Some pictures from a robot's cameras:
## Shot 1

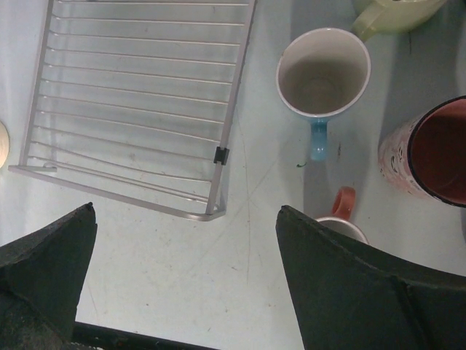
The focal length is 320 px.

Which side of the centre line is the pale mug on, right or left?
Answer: Right
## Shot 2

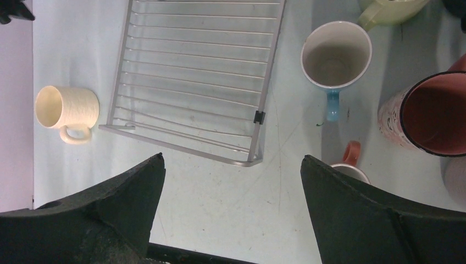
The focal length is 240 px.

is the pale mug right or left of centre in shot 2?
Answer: Right
